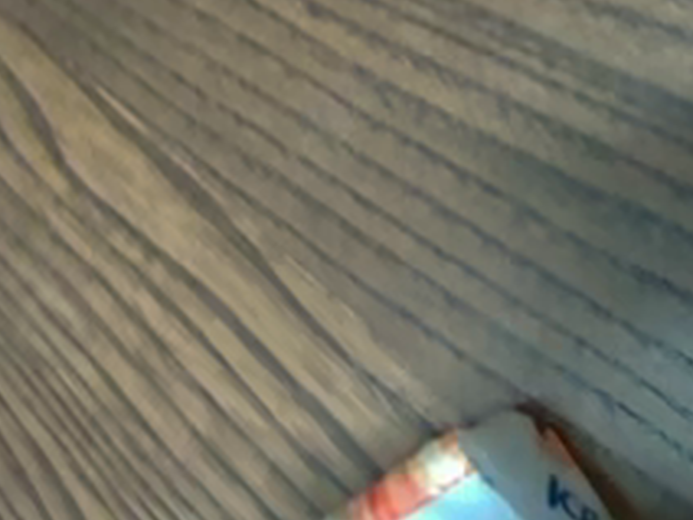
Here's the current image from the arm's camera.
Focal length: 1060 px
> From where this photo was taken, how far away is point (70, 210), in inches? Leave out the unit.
7.3
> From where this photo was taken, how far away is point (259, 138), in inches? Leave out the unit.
6.7
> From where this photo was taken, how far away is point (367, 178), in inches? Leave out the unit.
6.3
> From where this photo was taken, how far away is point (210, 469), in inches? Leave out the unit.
6.6
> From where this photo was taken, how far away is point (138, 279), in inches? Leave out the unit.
7.0
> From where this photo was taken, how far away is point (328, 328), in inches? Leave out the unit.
6.3
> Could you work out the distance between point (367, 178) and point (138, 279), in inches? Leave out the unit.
1.8
